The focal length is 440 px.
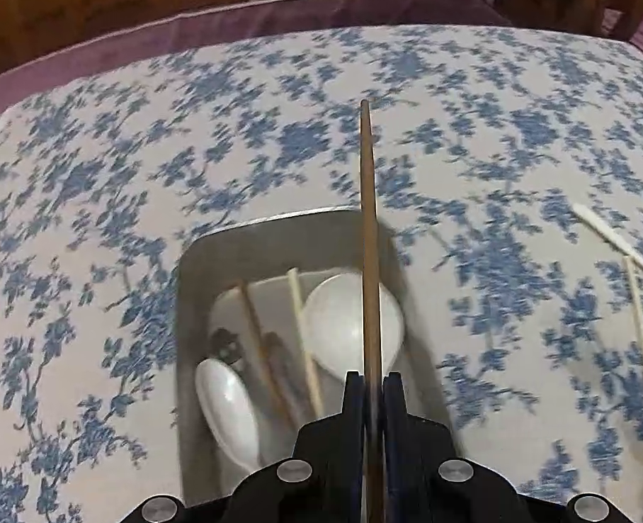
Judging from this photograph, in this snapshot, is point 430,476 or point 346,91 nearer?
point 430,476

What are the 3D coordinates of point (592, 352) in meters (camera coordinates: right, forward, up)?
(0.174, 0.238, -0.059)

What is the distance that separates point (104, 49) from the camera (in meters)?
0.94

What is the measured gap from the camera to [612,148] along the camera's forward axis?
0.37 meters

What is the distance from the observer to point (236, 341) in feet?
0.87

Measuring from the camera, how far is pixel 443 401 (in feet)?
0.76

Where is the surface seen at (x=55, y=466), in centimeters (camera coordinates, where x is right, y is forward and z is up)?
(-17.5, 21.9, -12.7)

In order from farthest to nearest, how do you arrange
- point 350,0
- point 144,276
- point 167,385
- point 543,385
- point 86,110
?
1. point 350,0
2. point 86,110
3. point 144,276
4. point 167,385
5. point 543,385

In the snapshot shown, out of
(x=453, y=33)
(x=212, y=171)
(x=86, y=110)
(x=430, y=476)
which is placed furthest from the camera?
(x=453, y=33)

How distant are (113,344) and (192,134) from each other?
23.5cm

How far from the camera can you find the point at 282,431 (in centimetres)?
22.7

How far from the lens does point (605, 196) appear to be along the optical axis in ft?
1.07

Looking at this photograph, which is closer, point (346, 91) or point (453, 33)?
point (346, 91)

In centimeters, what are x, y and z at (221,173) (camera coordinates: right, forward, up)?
(-8.9, 37.2, 7.7)

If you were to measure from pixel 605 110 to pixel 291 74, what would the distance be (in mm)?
378

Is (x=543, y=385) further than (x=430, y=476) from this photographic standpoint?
Yes

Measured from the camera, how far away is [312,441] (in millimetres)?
94

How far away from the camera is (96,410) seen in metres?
0.24

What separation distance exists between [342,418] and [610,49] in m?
0.76

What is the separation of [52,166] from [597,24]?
101.8cm

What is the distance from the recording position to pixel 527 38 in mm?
543

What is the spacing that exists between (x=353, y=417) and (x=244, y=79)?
1.547 feet

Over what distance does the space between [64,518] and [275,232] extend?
0.23m
